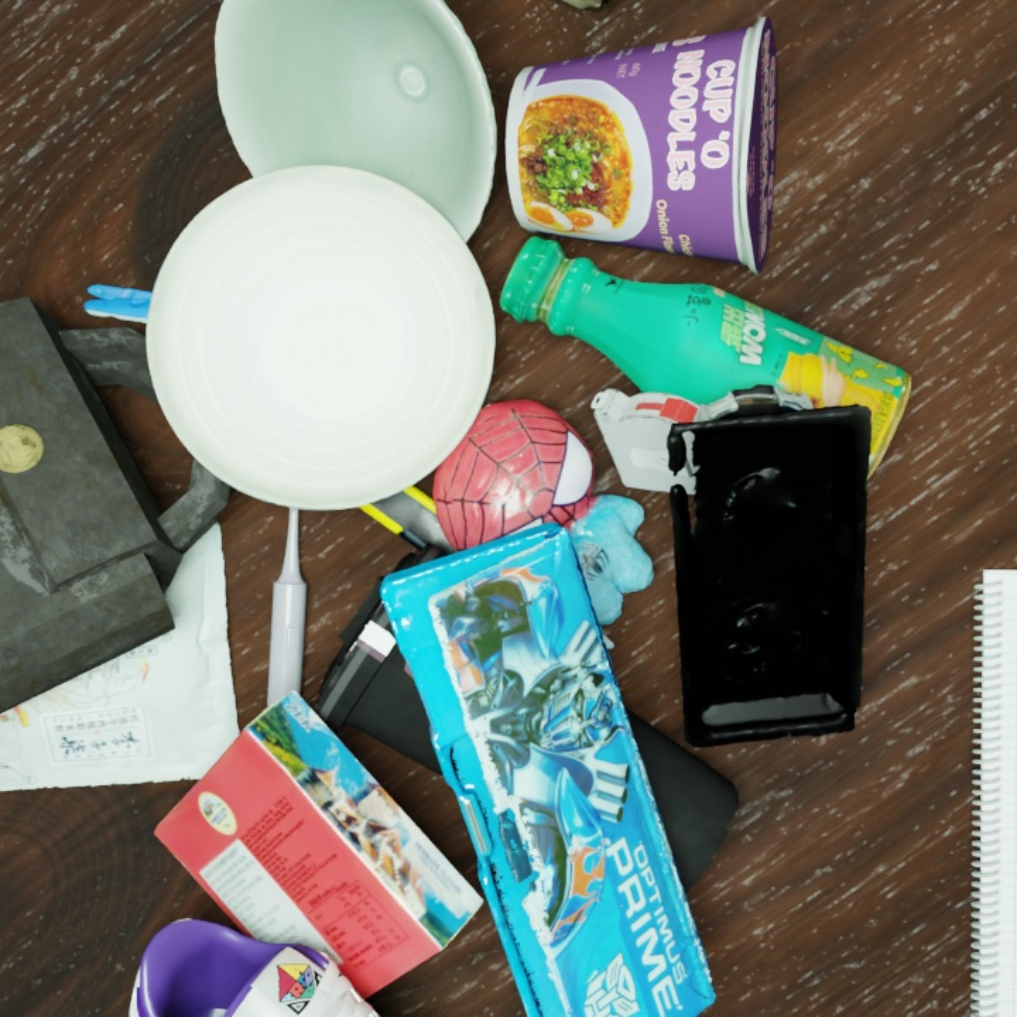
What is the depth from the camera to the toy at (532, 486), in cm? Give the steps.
Edge pixels: (457, 444), (646, 587)
Physical size across the line of sight ≈ 12.5 cm
Size in the image = sqrt((646 - 457)^2 + (587 - 444)^2) = 237 px
Focal length ≈ 1300 px
Depth = focal length * physical size / size in the image = 1300 * 12.5 / 237 = 68.6 cm
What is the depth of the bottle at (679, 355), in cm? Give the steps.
Edge pixels: (505, 277), (900, 417)
Physical size across the line of sight ≈ 21.7 cm
Size in the image = sqrt((900 - 505)^2 + (417 - 277)^2) = 419 px
Depth = focal length * physical size / size in the image = 1300 * 21.7 / 419 = 67.3 cm
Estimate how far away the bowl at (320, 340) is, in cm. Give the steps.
Edge pixels: (145, 333), (496, 333)
Physical size across the line of sight ≈ 18.6 cm
Size in the image = 496 - 145 = 351 px
Depth = focal length * physical size / size in the image = 1300 * 18.6 / 351 = 68.9 cm
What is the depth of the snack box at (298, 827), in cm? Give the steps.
Edge pixels: (221, 754), (414, 968)
Physical size across the line of sight ≈ 15.0 cm
Size in the image = sqrt((414 - 221)^2 + (968 - 754)^2) = 288 px
Depth = focal length * physical size / size in the image = 1300 * 15.0 / 288 = 67.7 cm
